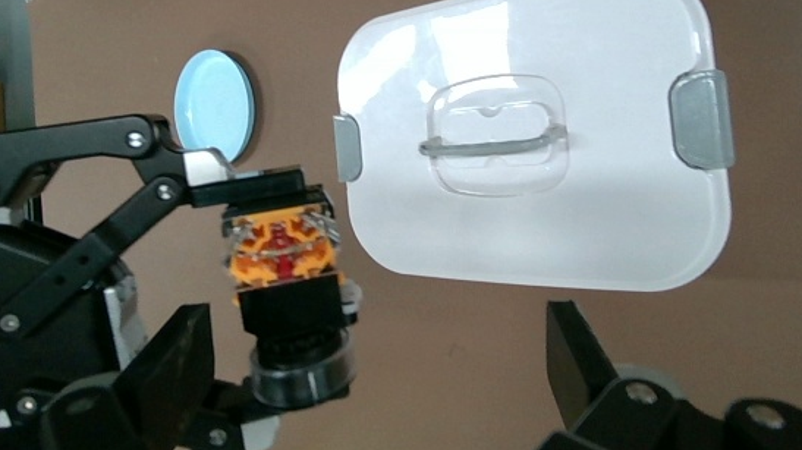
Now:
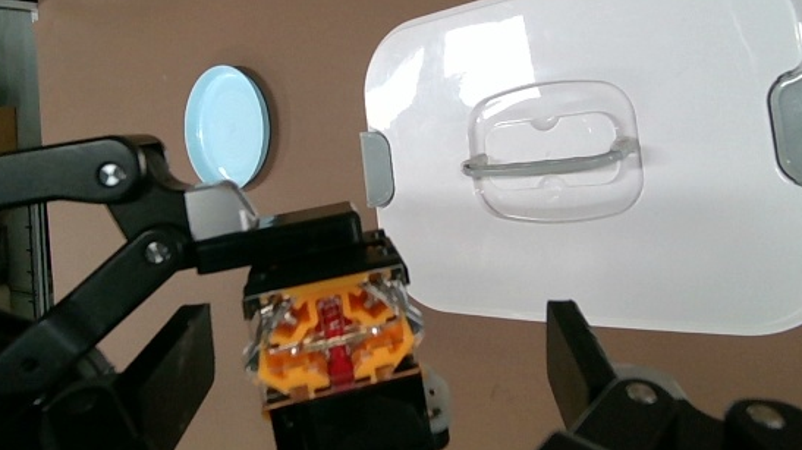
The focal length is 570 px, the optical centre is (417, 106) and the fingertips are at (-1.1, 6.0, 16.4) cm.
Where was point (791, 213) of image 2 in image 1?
[682, 190]
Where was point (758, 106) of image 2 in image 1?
[661, 101]
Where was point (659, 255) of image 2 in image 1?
[578, 225]
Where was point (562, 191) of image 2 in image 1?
[503, 170]
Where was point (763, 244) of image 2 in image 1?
[660, 215]
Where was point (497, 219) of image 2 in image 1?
[449, 193]
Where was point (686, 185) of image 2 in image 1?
[603, 166]
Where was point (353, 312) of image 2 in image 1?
[293, 232]
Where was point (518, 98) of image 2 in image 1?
[469, 89]
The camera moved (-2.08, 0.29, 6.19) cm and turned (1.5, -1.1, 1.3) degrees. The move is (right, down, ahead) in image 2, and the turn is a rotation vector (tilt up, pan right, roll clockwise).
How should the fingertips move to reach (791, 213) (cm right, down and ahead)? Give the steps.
Same point in image 1: (682, 190)
Lens distortion: small
With the camera's turn undone = (682, 190) rotated by (-1.5, 1.1, -1.3) degrees = (699, 200)
Shift in x = 699 - 791 = -92 px
Pixels from centre = 699 - 417 = 282 px
Depth = (focal length * move right - pixels from centre * move ahead) / shift = (570 * (-2.08) - 282 * 6.19) / (-92) = (-1185.6 - 1745.58) / (-92) = -2931.18 / (-92) = 31.9 cm
Right of the camera ~ 21.2 cm
Down from the camera ~ 6.1 cm
Offset = (right, down, depth) - fingertips = (21.2, 6.1, 31.9) - (-1.1, 6.0, 16.4) = (22.3, 0.1, 15.5) cm
Between the fingers? no
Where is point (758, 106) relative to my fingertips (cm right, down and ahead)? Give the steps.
Same point in image 1: (661, 101)
Lens distortion: small
With the camera's turn undone = (661, 101) rotated by (-1.5, 1.1, -1.3) degrees = (674, 110)
Shift in x = 674 - 758 = -84 px
Pixels from centre = 674 - 417 = 257 px
Depth = (focal length * move right - pixels from centre * move ahead) / shift = (570 * (-2.08) - 257 * 6.19) / (-84) = (-1185.6 - 1590.83) / (-84) = -2776.43 / (-84) = 33.1 cm
Right of the camera ~ 20.1 cm
Down from the camera ~ 0.0 cm
Offset = (right, down, depth) - fingertips = (20.1, 0.0, 33.1) - (-1.1, 6.0, 16.4) = (21.2, -6.0, 16.7) cm
Between the fingers? no
